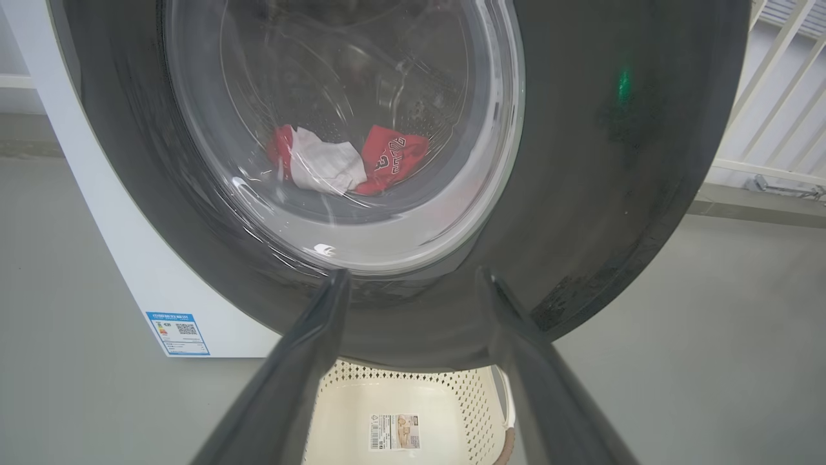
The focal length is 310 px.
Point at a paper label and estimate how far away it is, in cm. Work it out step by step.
Pixel: (394, 428)
Edges: (370, 433), (419, 431)
Size in pixels = √((419 - 370)² + (433 - 431)²) = 49 px
Physical size ≈ 8.1 cm
Depth = focal length × physical size / size in pixels = 310 × 8.1 / 49 = 51.2 cm
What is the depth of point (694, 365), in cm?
72.5
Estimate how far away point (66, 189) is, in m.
0.916
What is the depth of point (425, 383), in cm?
58.7
